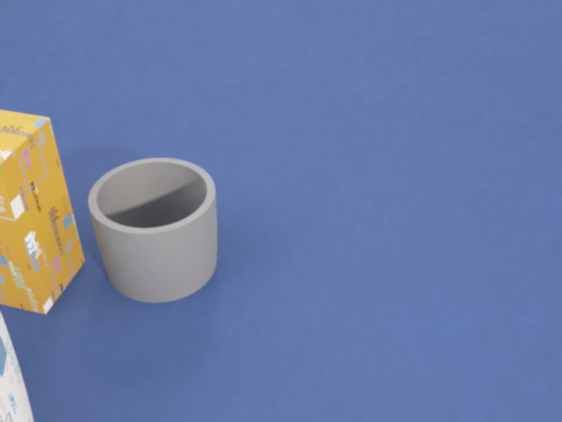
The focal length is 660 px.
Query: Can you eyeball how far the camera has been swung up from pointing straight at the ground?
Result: approximately 51 deg
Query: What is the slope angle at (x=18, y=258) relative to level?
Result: approximately 90 deg
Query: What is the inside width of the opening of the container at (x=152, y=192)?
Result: approximately 55 millimeters
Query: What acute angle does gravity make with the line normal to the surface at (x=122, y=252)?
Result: approximately 89 deg
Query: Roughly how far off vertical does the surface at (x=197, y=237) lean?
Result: approximately 1 deg
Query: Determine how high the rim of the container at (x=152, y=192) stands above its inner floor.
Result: approximately 46 millimeters
